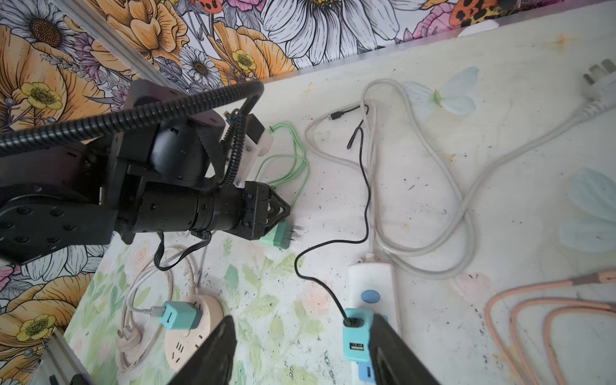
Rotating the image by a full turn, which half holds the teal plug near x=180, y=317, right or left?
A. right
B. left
B.
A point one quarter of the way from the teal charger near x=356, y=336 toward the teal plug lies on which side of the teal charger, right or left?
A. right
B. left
B.
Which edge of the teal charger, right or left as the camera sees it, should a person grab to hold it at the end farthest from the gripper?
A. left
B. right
B.
